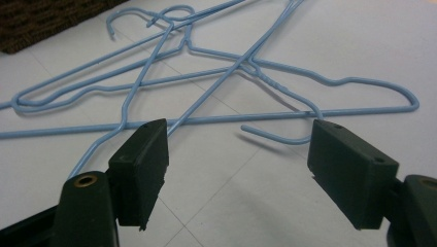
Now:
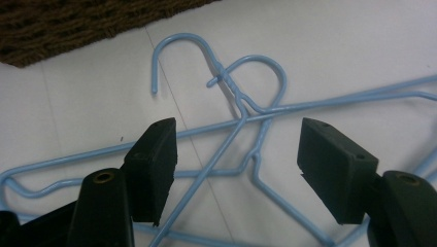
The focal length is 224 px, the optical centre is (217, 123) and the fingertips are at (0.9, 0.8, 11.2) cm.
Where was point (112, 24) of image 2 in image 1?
[74, 12]
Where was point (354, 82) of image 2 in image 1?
out of view
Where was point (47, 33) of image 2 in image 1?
[31, 21]
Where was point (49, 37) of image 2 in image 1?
[32, 25]
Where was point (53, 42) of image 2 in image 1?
[35, 29]
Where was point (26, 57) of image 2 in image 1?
[16, 43]
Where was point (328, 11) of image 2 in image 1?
out of view
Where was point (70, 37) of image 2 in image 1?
[46, 24]
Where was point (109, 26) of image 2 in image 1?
[72, 14]
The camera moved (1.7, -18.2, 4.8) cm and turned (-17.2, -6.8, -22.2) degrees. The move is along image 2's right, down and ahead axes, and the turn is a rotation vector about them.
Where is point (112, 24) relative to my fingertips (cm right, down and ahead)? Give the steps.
Same point in image 1: (74, 12)
Lens distortion: small
With the camera's turn undone = (74, 12) rotated by (17.2, 6.8, 22.2) degrees = (152, -133)
Disparity in y = -133 - 24 = -157 px
Pixels from centre = -133 - 123 = -256 px
Depth = (focal length * move down - pixels from centre * move ahead) / disparity = (224 * (-18.2) - (-256) * 4.8) / (-157) = (-4076.8 - (-1228.8)) / (-157) = -2848 / (-157) = 18.1 cm
Right of the camera ≈ -8.6 cm
Down from the camera ≈ -8.2 cm
From the fingertips = (right, down, depth) - fingertips = (-8.6, -8.2, 18.1) - (0.9, 0.8, 11.2) = (-9.5, -9.0, 6.9) cm
Between the fingers? no
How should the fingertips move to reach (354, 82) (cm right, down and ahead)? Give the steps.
Same point in image 1: out of view, so can't triangulate
Depth by eye ≈ 18.5 cm
Right of the camera = (x - centre x) * depth / focal length = (354 - 217) * 18.5 / 224 = 11.3 cm
Down from the camera = (y - centre y) * depth / focal length = (82 - 123) * 18.5 / 224 = -3.4 cm
From the fingertips = (right, down, depth) - fingertips = (11.3, -3.4, 18.5) - (0.9, 0.8, 11.2) = (10.4, -4.2, 7.3) cm
Between the fingers? no
